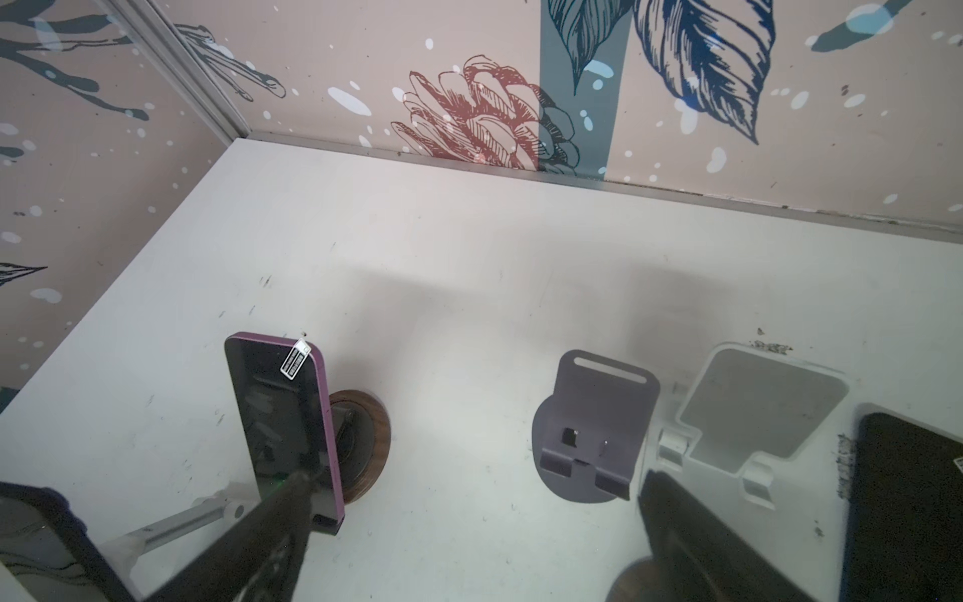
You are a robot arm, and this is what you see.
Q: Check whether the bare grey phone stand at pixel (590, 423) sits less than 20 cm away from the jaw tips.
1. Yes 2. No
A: 1
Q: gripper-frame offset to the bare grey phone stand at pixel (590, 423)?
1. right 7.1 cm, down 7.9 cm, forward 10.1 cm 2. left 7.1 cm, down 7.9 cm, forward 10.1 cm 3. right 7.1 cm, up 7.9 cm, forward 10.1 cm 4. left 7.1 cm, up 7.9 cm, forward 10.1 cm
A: 1
